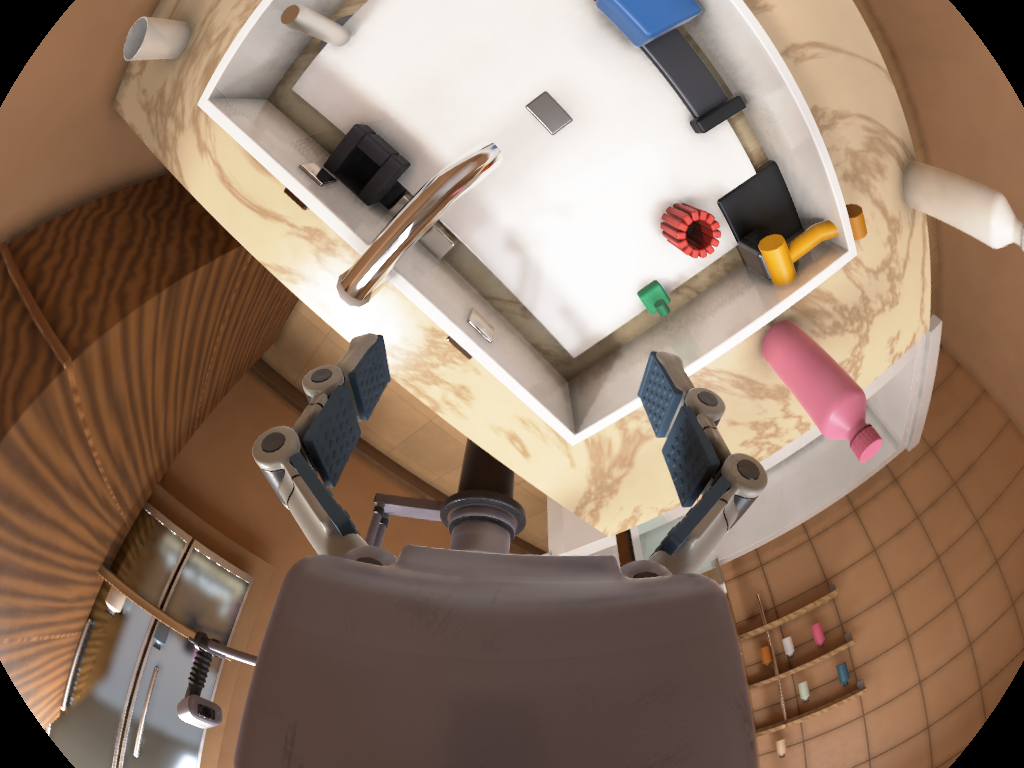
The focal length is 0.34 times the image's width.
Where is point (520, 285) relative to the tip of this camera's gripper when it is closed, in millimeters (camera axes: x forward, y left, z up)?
(193, -7, 88)

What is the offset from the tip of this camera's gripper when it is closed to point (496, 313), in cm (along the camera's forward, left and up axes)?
(21.6, 1.8, 6.4)

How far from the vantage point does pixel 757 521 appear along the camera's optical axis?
5.283ft

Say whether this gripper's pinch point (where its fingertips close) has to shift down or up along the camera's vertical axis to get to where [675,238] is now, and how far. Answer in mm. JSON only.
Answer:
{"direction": "up", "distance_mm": 118}

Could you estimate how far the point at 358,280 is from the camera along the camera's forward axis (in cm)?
20.2

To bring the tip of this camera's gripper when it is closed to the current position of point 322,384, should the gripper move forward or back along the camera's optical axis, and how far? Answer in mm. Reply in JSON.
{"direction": "back", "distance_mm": 37}

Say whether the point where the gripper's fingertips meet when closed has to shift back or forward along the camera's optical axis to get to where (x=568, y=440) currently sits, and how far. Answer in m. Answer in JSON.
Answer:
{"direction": "forward", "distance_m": 0.207}

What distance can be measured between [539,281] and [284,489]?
296 millimetres

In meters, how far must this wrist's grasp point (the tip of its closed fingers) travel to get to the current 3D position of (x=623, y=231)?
0.228

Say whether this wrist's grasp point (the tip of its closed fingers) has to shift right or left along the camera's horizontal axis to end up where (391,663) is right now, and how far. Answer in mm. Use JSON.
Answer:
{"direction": "left", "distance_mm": 18}

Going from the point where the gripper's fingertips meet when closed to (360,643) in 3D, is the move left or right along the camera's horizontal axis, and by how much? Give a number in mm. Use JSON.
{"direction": "left", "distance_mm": 22}

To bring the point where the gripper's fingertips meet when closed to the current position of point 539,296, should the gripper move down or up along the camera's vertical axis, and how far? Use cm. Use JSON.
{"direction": "up", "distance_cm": 7.8}

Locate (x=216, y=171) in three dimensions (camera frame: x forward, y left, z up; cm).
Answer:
(25.1, 34.5, 24.8)

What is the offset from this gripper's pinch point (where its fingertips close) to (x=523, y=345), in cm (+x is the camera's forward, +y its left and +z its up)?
(22.5, -1.0, 3.2)

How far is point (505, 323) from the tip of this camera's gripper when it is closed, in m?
0.227

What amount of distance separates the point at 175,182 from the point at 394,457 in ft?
5.713

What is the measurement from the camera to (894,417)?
107.8 cm

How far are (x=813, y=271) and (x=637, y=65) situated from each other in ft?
0.790

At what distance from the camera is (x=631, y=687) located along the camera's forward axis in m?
0.032

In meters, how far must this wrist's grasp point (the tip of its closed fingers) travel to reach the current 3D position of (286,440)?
0.089
